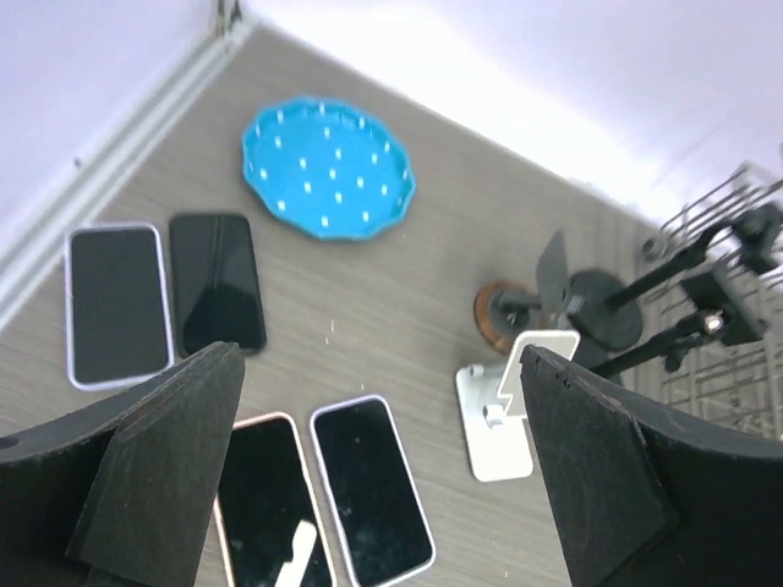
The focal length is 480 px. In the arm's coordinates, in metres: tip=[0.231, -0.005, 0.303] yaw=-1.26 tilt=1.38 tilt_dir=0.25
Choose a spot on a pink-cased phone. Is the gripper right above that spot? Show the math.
Pink-cased phone: at (263, 502)
Spot straight below the gripper: (272, 478)
Offset right in the picture ≈ -0.006 m
Offset up in the picture ≈ -0.018 m
Picture right, in the arm's axes = (cos(yaw), sin(yaw)) = (cos(-1.26), sin(-1.26)) = (0.306, -0.952)
Picture up, in the arm's axes = (-sin(yaw), cos(yaw)) = (0.952, 0.306)
Move = offset right × picture right + offset up × picture up = -0.006 × (0.306, -0.952) + (-0.018) × (0.952, 0.306) = (-0.019, 0.000) m
Goal = tip + move = (0.231, -0.005) + (-0.019, 0.000) = (0.212, -0.005) m
Distance to move = √((-0.019)² + 0.000²) = 0.019 m
Lined up (within 0.02 m)? 0.019 < 0.02, so yes
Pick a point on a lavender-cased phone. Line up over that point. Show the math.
Lavender-cased phone: at (371, 486)
Spot straight below the gripper: (272, 478)
Offset right in the picture ≈ 0.083 m
Offset up in the picture ≈ -0.003 m
Picture right, in the arm's axes = (cos(yaw), sin(yaw)) = (cos(-1.26), sin(-1.26)) = (0.306, -0.952)
Picture up, in the arm's axes = (-sin(yaw), cos(yaw)) = (0.952, 0.306)
Move = offset right × picture right + offset up × picture up = 0.083 × (0.306, -0.952) + (-0.003) × (0.952, 0.306) = (0.023, -0.080) m
Goal = tip + move = (0.231, -0.005) + (0.023, -0.080) = (0.254, -0.085) m
Distance to move = √(0.023² + (-0.080)²) = 0.083 m
Lined up before the move (within 0.02 m)? 0.083 ≥ 0.02, so no
